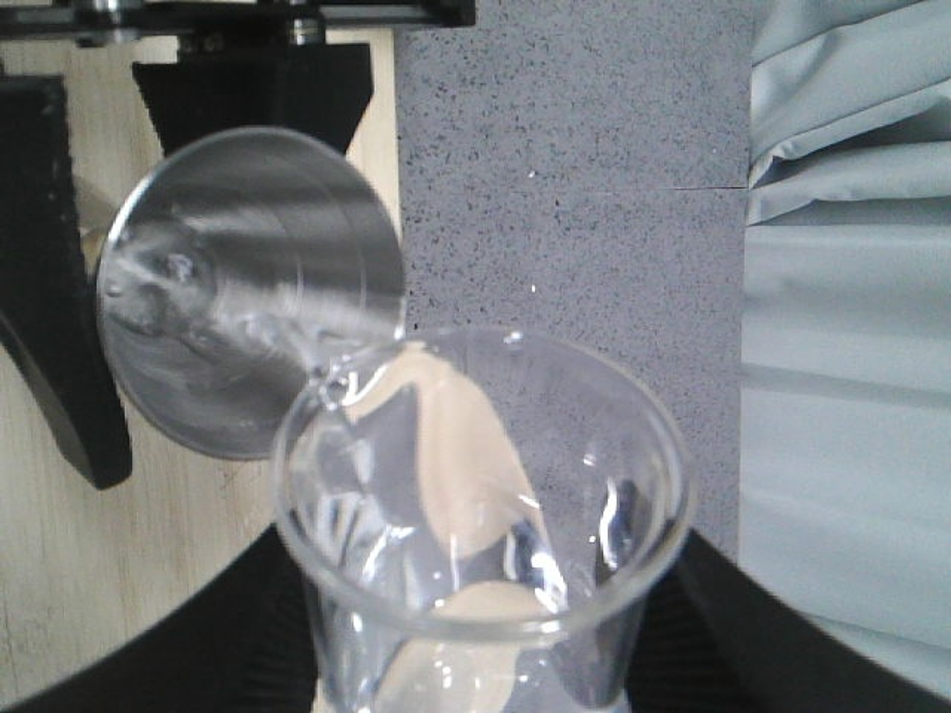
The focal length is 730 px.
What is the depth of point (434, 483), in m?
0.101
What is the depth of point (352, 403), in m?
0.097
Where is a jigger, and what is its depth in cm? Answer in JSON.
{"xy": [253, 260], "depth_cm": 11.2}
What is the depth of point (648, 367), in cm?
46.1
